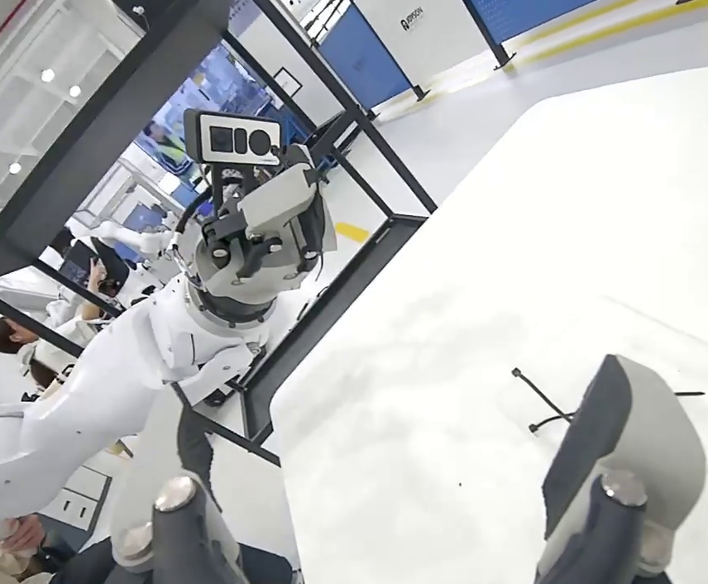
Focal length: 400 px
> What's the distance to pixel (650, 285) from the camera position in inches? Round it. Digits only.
10
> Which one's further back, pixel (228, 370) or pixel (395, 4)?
pixel (395, 4)
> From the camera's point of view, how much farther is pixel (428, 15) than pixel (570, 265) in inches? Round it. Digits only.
91
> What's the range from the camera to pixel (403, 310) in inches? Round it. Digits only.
19
